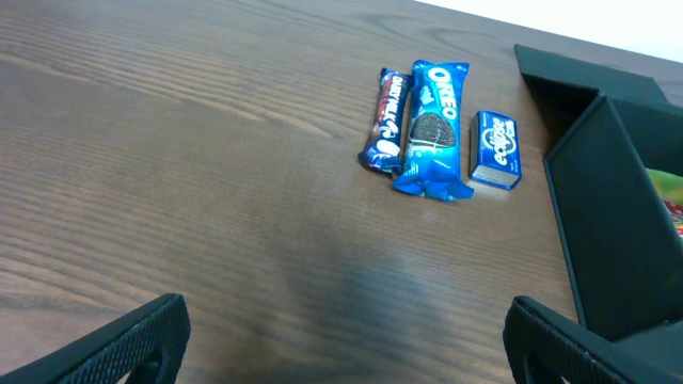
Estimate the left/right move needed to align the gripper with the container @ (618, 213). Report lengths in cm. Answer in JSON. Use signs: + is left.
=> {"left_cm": -18.3}
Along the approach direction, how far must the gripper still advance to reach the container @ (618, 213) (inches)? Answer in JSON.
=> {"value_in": 5.1}
